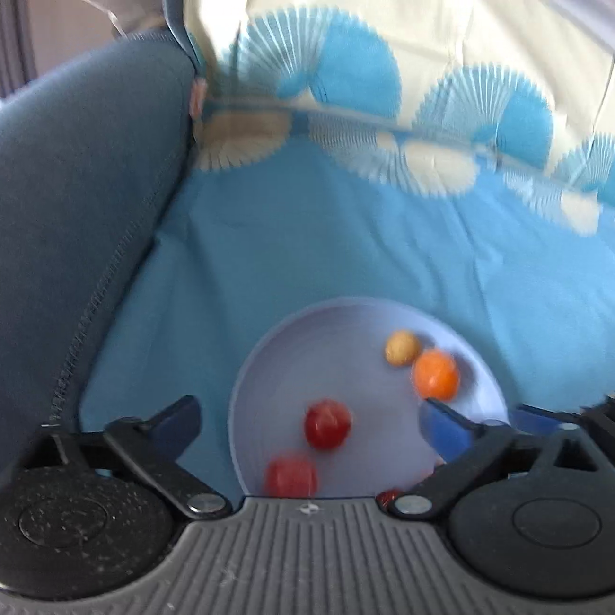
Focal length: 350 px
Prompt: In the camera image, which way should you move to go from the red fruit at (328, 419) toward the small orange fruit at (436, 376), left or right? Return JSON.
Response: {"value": "right"}

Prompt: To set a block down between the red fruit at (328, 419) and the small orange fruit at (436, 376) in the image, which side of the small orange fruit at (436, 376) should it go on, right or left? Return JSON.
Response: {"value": "left"}

